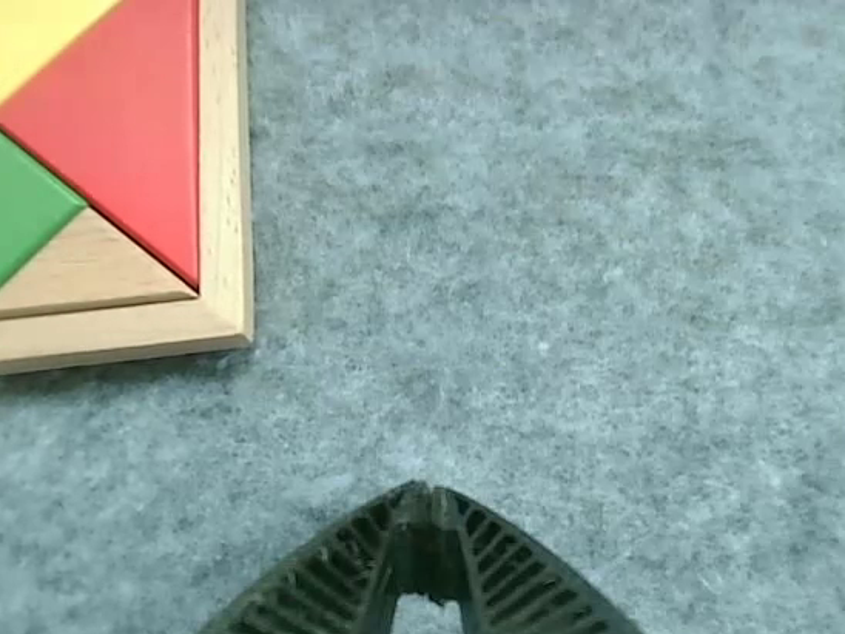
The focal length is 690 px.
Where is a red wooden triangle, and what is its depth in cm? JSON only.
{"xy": [108, 114], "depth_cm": 16.5}
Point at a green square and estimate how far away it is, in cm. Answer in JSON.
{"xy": [16, 204], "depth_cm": 15.8}
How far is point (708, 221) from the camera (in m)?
0.169
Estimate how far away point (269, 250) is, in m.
0.166
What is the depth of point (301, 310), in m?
0.162
